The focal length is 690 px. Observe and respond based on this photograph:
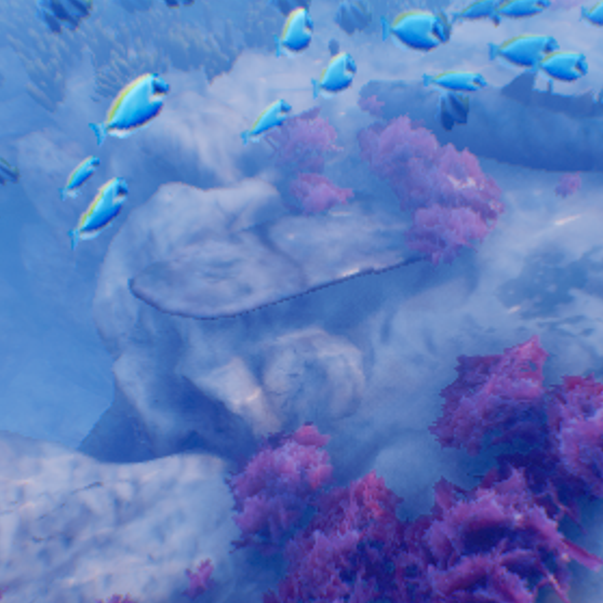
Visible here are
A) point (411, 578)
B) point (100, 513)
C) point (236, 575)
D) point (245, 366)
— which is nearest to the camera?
point (411, 578)

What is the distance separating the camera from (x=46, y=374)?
665 inches

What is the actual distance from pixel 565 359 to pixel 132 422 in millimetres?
6271

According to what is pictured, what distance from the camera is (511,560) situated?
17.5 ft

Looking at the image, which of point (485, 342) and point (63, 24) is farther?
point (63, 24)

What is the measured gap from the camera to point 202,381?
9160 millimetres

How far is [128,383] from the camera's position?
10.1 meters

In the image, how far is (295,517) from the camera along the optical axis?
716 centimetres

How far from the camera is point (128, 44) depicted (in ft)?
49.3

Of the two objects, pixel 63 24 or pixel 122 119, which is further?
pixel 63 24

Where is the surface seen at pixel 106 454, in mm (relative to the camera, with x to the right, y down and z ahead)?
(-2833, 2321, 10313)

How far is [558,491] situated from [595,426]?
28.4 inches

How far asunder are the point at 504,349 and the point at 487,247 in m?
2.29

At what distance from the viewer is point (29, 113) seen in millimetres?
14284

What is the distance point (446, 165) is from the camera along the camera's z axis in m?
10.3

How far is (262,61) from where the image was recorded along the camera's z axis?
14.7 m

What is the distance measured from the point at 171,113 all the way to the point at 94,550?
801 centimetres

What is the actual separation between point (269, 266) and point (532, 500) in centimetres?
476

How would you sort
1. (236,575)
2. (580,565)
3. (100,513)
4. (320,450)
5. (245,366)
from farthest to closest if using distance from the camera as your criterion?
(245,366) → (100,513) → (320,450) → (236,575) → (580,565)

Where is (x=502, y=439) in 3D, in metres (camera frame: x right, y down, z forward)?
(2.03, 1.41, 6.68)

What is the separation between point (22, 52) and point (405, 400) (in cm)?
1056

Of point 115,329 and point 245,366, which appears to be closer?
point 245,366

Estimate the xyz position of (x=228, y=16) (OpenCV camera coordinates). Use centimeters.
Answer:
(-143, -577, 1527)
